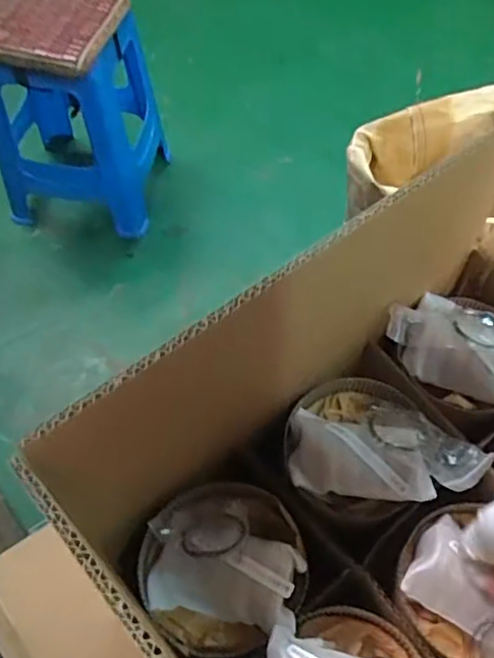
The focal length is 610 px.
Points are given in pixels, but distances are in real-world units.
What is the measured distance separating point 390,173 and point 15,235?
1027 mm

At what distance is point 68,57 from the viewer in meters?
1.267

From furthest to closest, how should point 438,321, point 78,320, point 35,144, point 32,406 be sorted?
point 35,144, point 78,320, point 32,406, point 438,321

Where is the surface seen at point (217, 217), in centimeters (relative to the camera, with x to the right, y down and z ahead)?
(-7.3, -28.1, 159.8)

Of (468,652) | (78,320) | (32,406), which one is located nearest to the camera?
(468,652)

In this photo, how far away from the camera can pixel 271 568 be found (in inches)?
15.84

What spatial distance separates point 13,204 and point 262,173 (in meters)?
0.641

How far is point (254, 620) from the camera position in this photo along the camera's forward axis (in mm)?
403

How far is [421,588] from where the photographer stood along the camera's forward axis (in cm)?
40.8

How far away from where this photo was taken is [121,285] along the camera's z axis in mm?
1527

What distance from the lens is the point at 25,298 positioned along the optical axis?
1.482 m

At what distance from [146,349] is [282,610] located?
1.045m

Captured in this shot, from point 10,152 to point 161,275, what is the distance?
1.407 ft

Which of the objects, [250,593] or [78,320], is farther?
[78,320]

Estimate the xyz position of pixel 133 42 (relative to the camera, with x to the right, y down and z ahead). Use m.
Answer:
(-0.250, -0.639, 1.451)

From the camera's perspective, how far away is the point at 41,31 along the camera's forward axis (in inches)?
51.57

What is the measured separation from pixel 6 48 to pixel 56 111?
38.8 cm

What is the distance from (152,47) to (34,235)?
0.732 metres

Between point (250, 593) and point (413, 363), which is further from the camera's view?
point (413, 363)

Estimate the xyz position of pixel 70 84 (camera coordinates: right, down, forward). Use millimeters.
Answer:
(-351, -488, 1301)

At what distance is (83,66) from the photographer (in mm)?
1266

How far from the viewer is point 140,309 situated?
1.477m

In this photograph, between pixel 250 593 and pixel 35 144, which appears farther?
pixel 35 144
